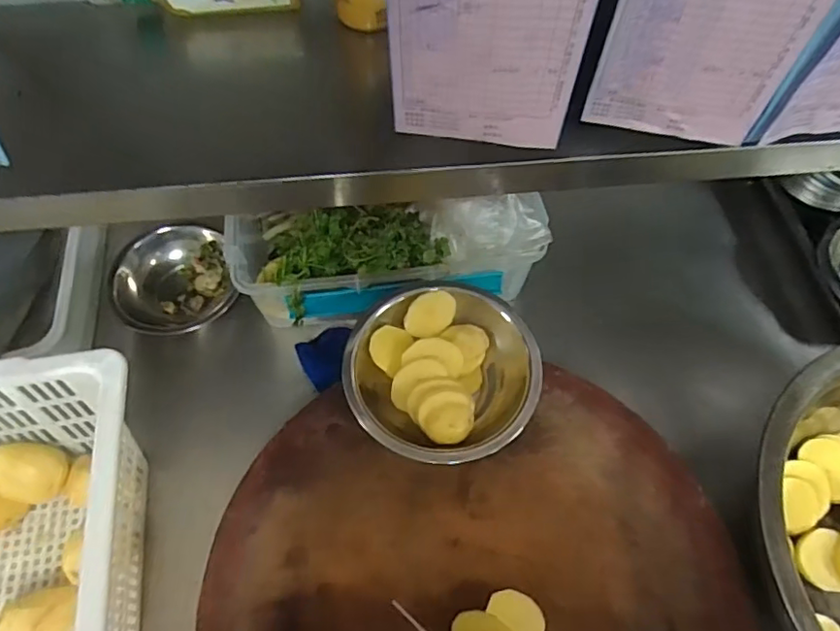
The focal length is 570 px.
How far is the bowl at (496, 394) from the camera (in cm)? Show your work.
Endpoints: (342, 372), (543, 372)
Physical span ~ 20.7 cm
Apparent span = 543 - 342 = 201 px
Distance from the camera = focal length * physical span / apparent span = 570 * 20.7 / 201 = 58.7 cm
